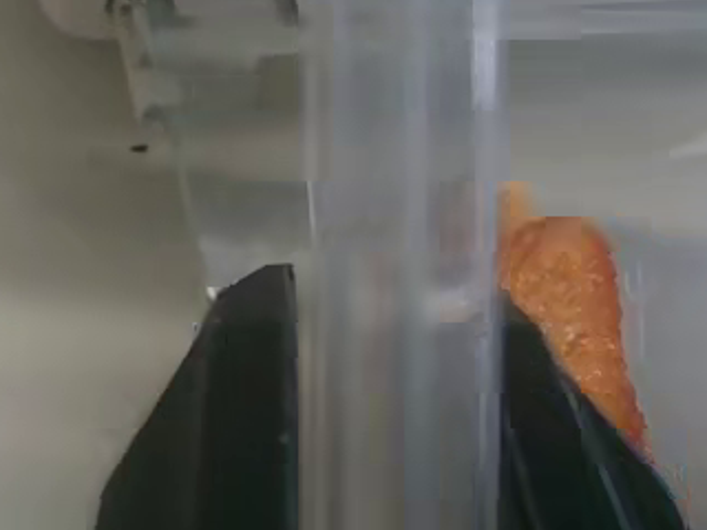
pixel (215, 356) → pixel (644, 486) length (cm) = 3.6
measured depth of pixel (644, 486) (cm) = 7.0
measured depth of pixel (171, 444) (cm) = 6.7
